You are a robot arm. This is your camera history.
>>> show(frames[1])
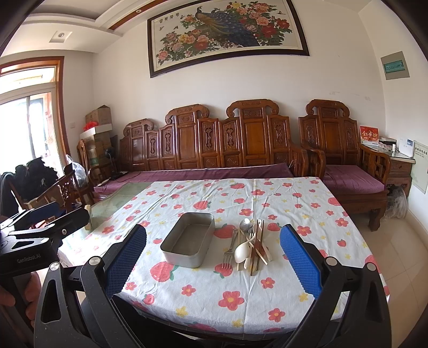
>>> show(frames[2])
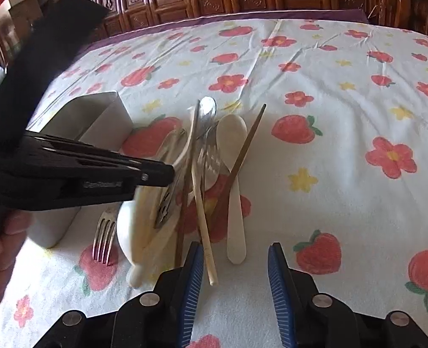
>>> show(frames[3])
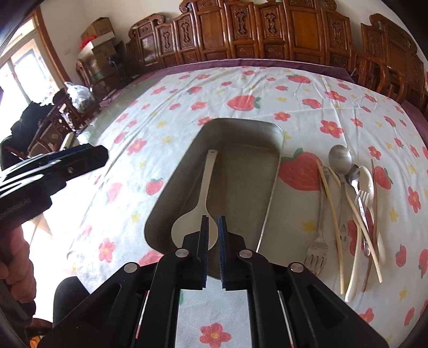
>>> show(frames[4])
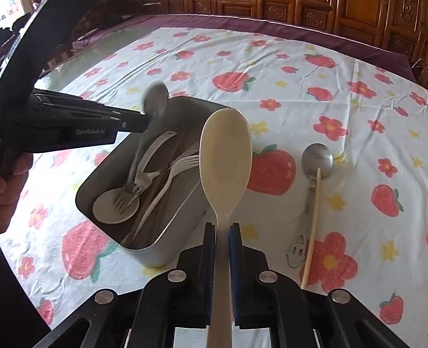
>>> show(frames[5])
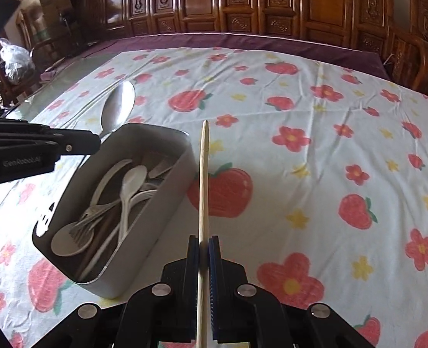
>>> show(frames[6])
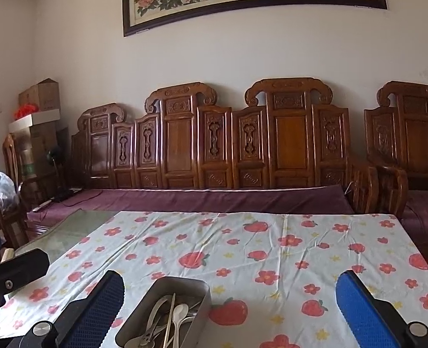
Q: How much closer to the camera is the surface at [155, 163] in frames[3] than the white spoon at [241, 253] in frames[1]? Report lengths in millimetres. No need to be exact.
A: 107 millimetres.
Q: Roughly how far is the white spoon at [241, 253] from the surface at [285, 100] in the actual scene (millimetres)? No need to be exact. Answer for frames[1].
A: Approx. 1525 millimetres.
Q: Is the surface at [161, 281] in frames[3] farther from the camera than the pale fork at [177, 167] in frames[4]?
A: No.
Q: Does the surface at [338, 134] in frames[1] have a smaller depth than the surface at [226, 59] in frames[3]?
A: No.
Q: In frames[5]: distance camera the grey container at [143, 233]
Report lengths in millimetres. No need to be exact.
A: Approx. 218 millimetres.
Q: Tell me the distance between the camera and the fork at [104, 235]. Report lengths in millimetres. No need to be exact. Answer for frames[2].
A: Approx. 218 millimetres.
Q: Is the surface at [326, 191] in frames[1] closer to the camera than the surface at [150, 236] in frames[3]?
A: No.
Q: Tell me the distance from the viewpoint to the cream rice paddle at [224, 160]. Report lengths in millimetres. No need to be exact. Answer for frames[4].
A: Approx. 137 millimetres.
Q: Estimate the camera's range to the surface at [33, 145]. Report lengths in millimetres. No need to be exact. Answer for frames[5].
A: Approx. 102 millimetres.
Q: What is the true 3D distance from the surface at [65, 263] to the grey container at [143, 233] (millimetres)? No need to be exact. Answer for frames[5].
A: Approx. 105 millimetres.
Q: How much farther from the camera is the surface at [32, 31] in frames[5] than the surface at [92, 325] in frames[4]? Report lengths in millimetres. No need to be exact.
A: 1126 millimetres.
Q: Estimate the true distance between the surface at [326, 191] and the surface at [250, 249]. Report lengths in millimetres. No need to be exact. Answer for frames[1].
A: Approx. 531 millimetres.
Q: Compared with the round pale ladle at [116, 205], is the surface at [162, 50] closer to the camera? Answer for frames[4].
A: No.
